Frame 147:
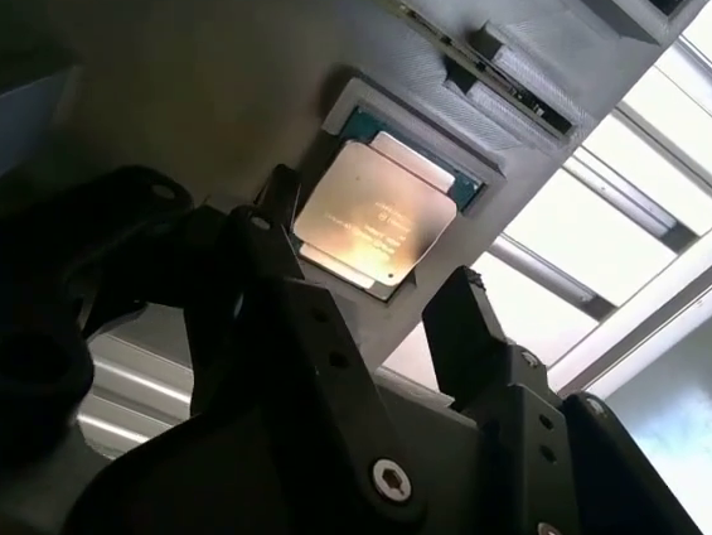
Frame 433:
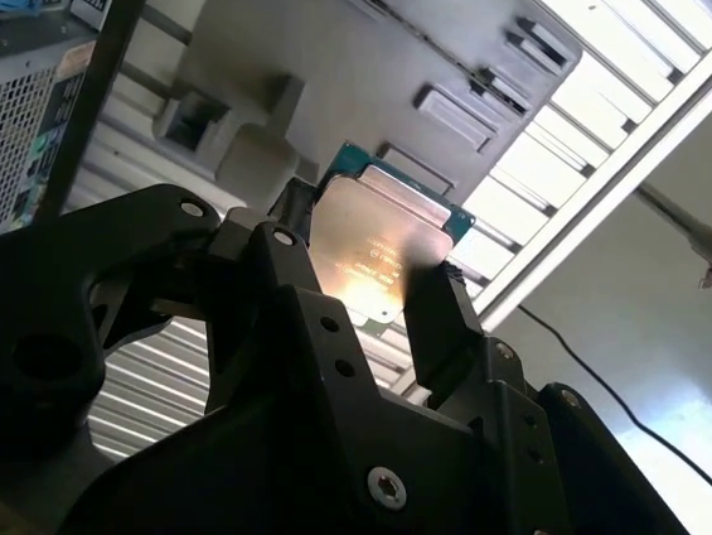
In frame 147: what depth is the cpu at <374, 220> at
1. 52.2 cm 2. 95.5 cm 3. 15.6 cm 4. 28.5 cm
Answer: 3
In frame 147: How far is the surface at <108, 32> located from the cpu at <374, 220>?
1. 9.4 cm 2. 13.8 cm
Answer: 1
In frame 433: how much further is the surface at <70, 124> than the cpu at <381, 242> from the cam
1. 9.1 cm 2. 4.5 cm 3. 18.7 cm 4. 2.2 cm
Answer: 3
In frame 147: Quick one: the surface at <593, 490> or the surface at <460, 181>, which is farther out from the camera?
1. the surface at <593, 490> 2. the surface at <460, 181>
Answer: 2
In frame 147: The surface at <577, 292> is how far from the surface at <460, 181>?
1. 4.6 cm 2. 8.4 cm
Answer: 2
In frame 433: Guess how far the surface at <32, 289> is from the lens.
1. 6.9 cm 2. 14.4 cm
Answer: 1
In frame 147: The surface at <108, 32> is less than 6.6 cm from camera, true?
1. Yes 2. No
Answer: 2
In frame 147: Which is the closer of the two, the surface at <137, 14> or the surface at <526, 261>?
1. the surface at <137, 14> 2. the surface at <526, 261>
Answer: 1
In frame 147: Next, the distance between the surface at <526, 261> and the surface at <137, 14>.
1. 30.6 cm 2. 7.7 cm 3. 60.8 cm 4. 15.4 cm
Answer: 4
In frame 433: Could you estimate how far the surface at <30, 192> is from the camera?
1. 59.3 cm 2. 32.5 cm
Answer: 2
